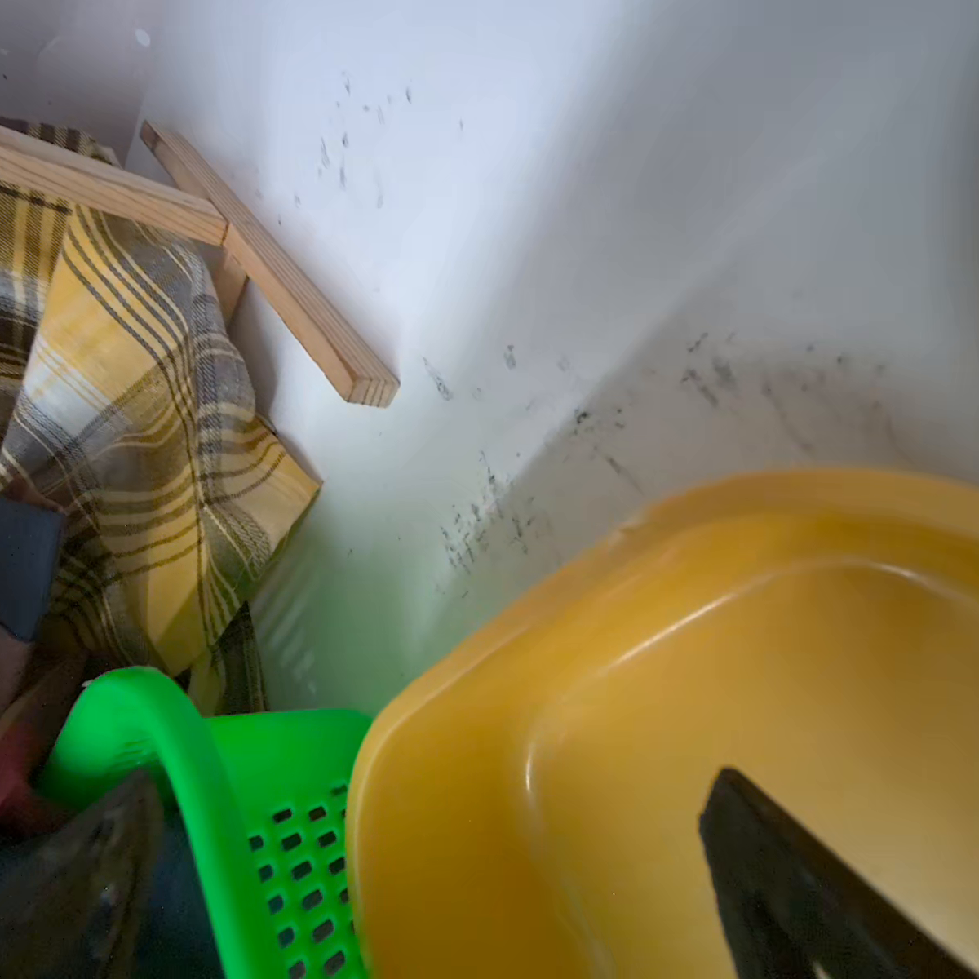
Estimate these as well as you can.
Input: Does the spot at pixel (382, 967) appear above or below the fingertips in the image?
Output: In the image, the spot at pixel (382, 967) is below the fingertips.
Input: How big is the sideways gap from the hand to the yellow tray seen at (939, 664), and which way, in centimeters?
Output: Around 10.6 cm right.
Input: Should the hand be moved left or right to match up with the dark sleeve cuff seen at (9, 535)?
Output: That's left.
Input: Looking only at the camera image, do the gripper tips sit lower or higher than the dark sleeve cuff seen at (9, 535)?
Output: The gripper tips are lower in the camera image.
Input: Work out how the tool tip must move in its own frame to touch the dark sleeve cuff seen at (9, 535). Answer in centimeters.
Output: The gripper should go 18.7 cm left, 4.0 cm down and 14.4 cm forward.
